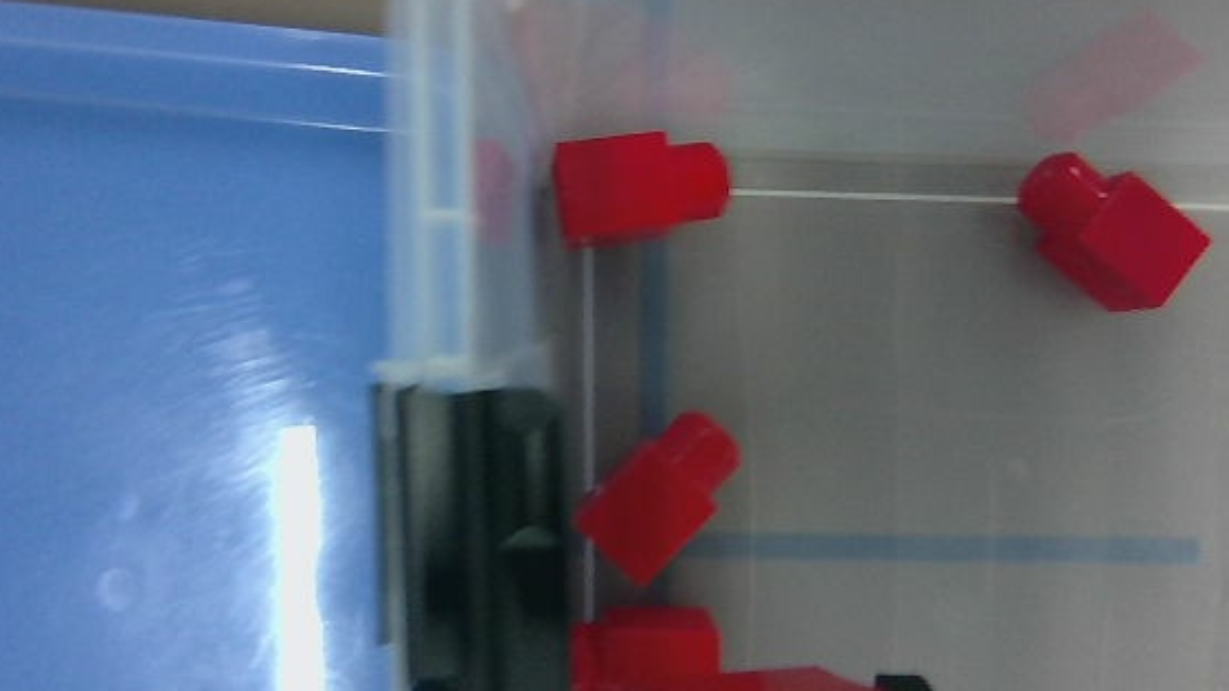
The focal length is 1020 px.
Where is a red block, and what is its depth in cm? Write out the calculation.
Pixel: (652, 505)
Opposite edges: (604, 553), (725, 432)
Span in pixels = sqrt((725 - 604)^2 + (553 - 432)^2) = 171 px
Real span: about 5.4 cm
Depth = focal length * real span / span in pixels = 1020 * 5.4 / 171 = 32.2 cm
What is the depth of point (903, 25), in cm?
26.6
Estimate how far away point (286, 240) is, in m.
0.342
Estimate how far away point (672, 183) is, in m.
0.316
